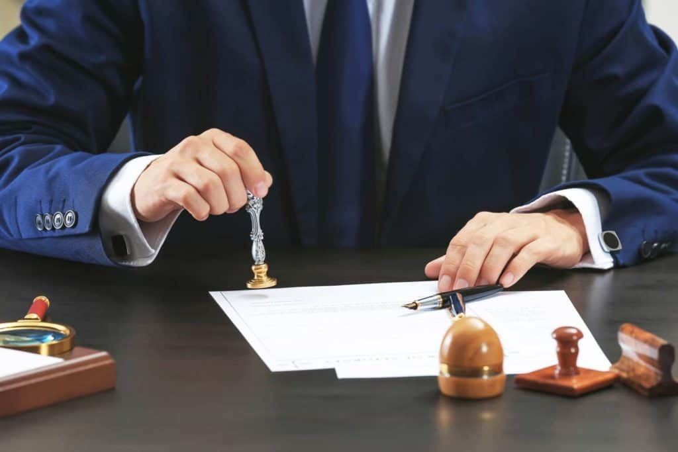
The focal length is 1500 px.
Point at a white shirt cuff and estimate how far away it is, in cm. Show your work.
Pixel: (128, 220)
Edges: (123, 166), (138, 266)
Apparent size = √((138 - 123)² + (266 - 166)²) = 101 px
Real size ≈ 11.5 cm
Depth = focal length · real size / apparent size = 1500 · 11.5 / 101 = 170.8 cm
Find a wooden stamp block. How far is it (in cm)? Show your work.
Pixel: (565, 370)
Edges: (515, 378), (616, 374)
Apparent size = √((616 - 515)² + (378 - 374)²) = 101 px
Real size ≈ 8.2 cm
Depth = focal length · real size / apparent size = 1500 · 8.2 / 101 = 121.8 cm
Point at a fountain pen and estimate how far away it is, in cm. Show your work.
Pixel: (455, 298)
Edges: (403, 307), (503, 288)
Apparent size = √((503 - 403)² + (307 - 288)²) = 102 px
Real size ≈ 10.0 cm
Depth = focal length · real size / apparent size = 1500 · 10.0 / 102 = 147.1 cm
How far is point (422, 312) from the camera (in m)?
1.466
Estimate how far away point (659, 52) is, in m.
2.119
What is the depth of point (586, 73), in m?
2.169
